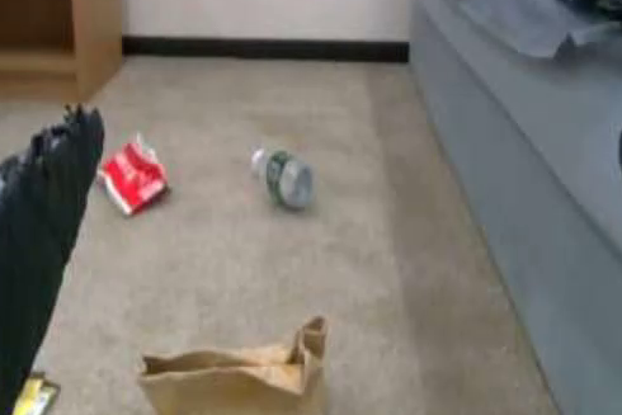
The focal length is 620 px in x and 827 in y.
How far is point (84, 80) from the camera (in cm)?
144.4
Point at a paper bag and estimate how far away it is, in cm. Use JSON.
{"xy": [240, 387], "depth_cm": 59.5}
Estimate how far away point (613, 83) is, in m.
0.469
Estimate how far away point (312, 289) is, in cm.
82.9
